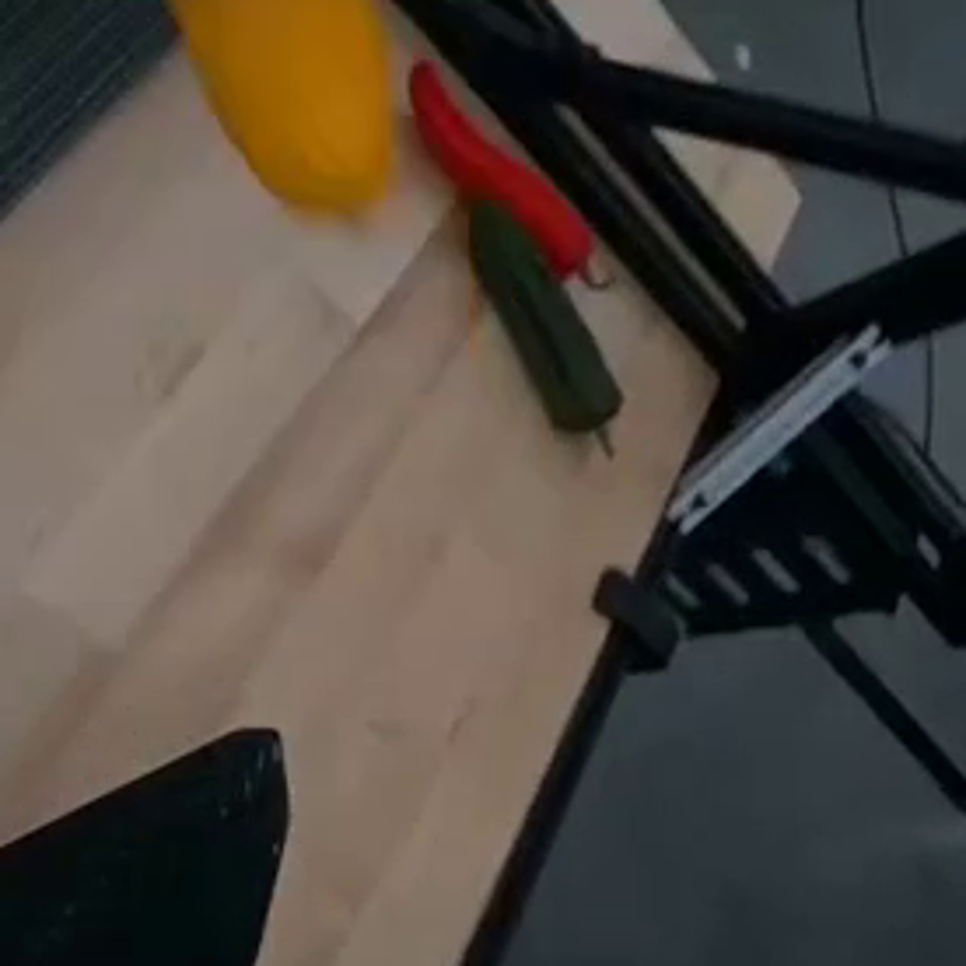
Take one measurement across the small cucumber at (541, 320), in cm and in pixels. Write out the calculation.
Physical size ≈ 12.7 cm
Edge pixels: (480, 200), (596, 427)
Size in the image = √((596 − 480)² + (427 − 200)²) = 255 px
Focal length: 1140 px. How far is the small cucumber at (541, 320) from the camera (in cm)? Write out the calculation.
Depth = focal length × physical size / size in the image = 1140 × 12.7 / 255 = 56.8 cm
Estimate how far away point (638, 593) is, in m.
0.608
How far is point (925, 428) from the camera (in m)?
2.497
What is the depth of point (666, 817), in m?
1.819
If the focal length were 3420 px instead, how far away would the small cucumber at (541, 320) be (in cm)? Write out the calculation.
Depth = focal length × physical size / size in the image = 3420 × 12.7 / 255 = 170.3 cm
